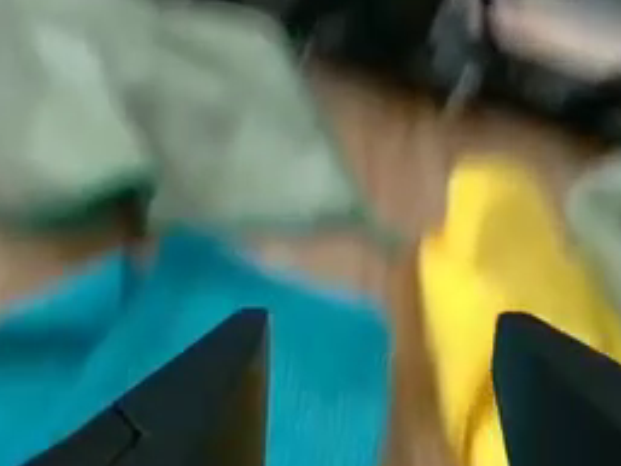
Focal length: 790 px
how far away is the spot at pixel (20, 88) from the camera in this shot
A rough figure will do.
33 cm
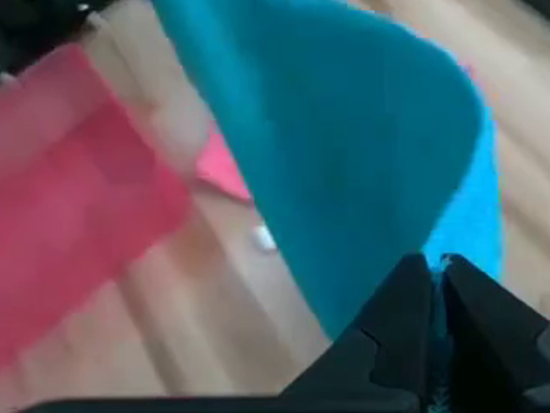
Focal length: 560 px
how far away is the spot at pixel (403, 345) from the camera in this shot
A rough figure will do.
7 cm
